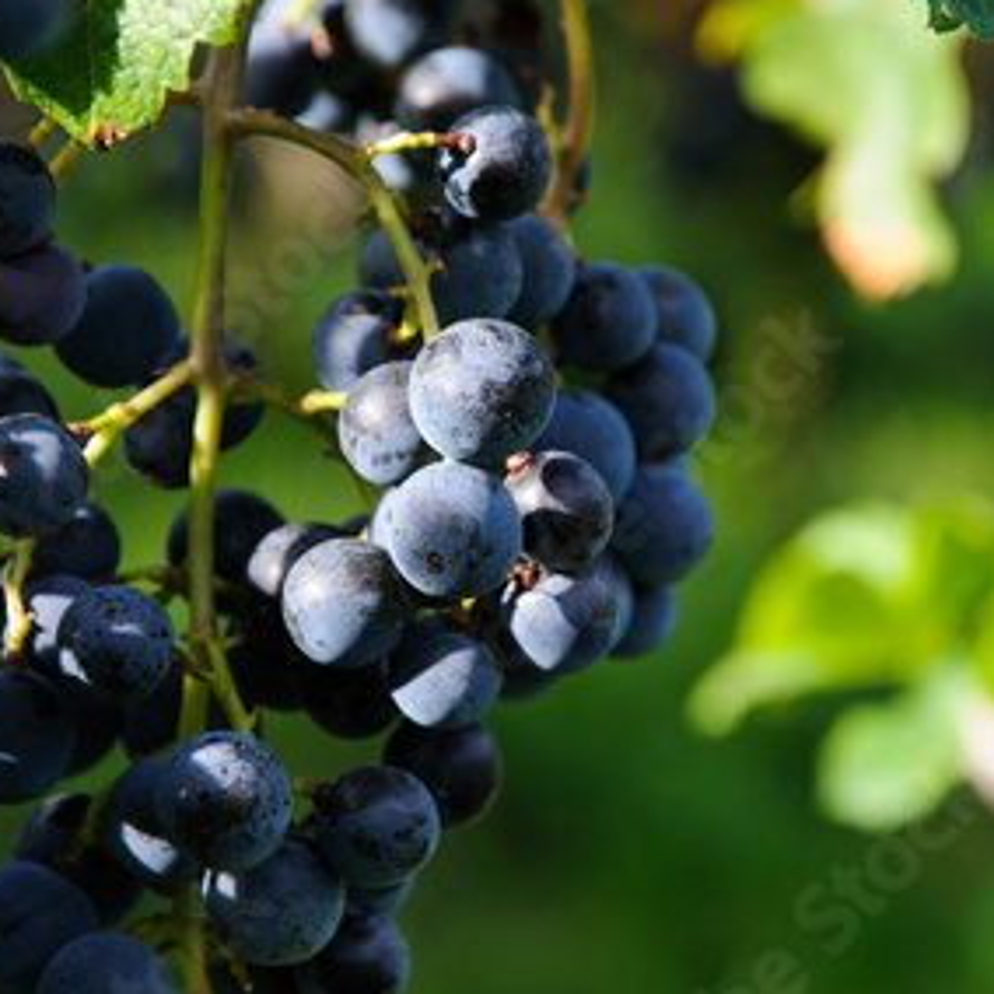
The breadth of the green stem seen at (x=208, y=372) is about 0.4 cm.
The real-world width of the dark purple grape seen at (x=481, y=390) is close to 1.4 cm.
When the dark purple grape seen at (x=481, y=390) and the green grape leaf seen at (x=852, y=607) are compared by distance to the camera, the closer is the dark purple grape.
